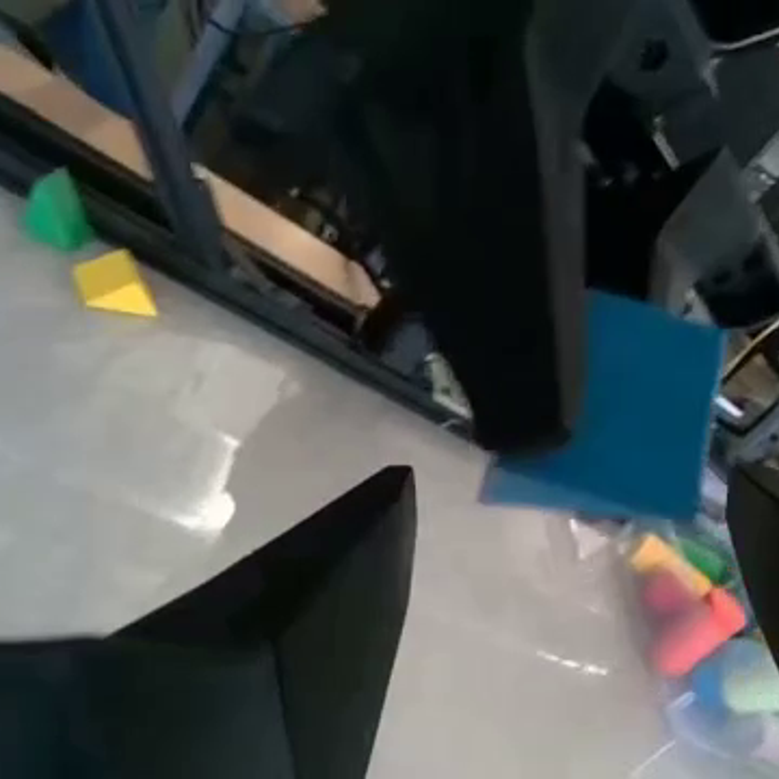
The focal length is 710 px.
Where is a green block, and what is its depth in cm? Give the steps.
Position in the image: (53, 219)
Edges: (27, 229), (81, 201)
Span in the image = √((81 − 27)² + (229 − 201)²) = 61 px
Real span ≈ 3.2 cm
Distance = focal length × real span ÷ span in the image = 710 × 3.2 ÷ 61 = 37.2 cm
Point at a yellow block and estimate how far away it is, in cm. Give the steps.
Position in the image: (109, 282)
Edges: (98, 257), (122, 313)
Span in the image = √((122 − 98)² + (313 − 257)²) = 61 px
Real span ≈ 3.4 cm
Distance = focal length × real span ÷ span in the image = 710 × 3.4 ÷ 61 = 39.6 cm
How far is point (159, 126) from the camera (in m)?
0.396
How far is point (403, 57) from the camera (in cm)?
10.8
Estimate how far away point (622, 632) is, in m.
0.476
